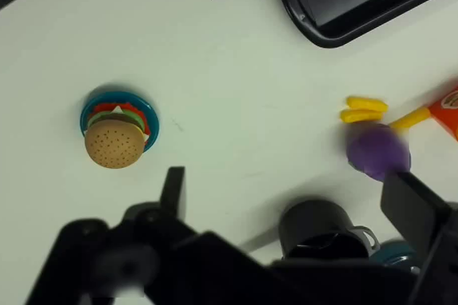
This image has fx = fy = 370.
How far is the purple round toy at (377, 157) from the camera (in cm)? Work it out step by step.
Physical span ≈ 6.6 cm
Edges: (368, 175), (392, 130)
Apparent span = √((392 − 368)² + (175 − 130)²) = 51 px
Depth = focal length × physical span ÷ apparent span = 370 × 6.6 ÷ 51 = 47.9 cm
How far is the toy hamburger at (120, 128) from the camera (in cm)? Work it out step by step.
Physical span ≈ 9.3 cm
Edges: (111, 91), (129, 164)
Apparent span = √((129 − 111)² + (164 − 91)²) = 75 px
Depth = focal length × physical span ÷ apparent span = 370 × 9.3 ÷ 75 = 45.9 cm
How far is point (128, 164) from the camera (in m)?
0.439
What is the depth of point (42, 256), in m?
0.579
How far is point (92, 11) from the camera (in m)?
0.416
